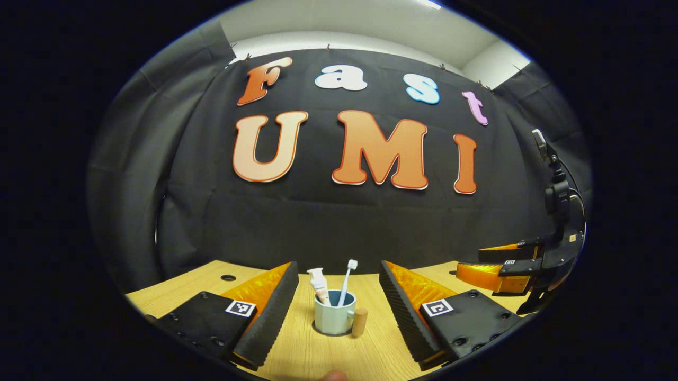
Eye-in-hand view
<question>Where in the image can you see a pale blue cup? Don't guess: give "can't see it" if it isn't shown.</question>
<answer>(x=332, y=319)</answer>
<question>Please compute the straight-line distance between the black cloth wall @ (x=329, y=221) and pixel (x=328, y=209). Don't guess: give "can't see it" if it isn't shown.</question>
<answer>5.0 centimeters</answer>
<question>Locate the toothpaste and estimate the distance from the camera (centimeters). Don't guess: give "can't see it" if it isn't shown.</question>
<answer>(x=319, y=286), 27.3 centimeters</answer>
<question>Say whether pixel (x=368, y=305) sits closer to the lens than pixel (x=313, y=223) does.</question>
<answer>yes</answer>
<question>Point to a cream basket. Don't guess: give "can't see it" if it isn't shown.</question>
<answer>can't see it</answer>
